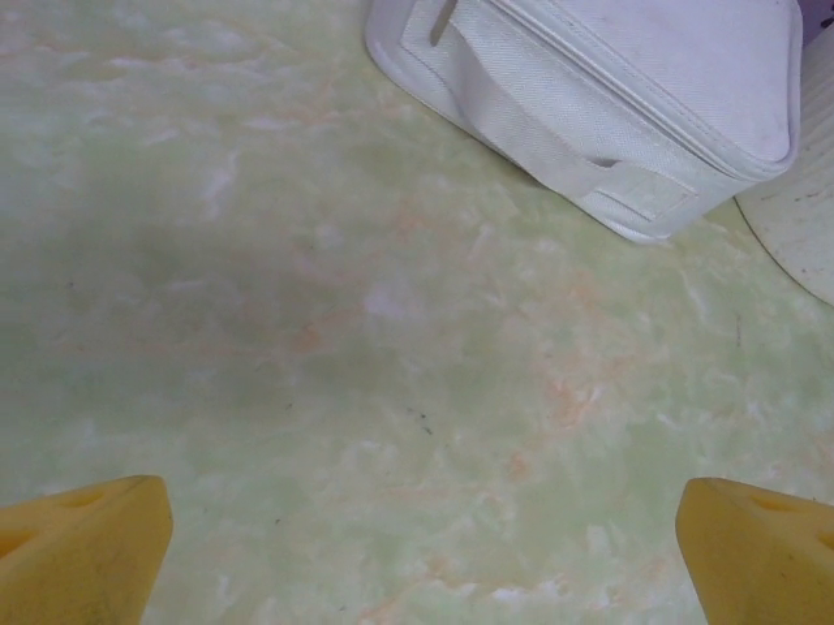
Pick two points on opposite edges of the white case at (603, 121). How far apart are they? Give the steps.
Actual span ≈ 20.6 cm
Endpoints: (450, 121), (798, 121)
Span in the image = 798 - 450 = 348 px
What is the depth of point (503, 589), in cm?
23.2
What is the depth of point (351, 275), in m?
0.261
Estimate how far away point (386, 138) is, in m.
0.302
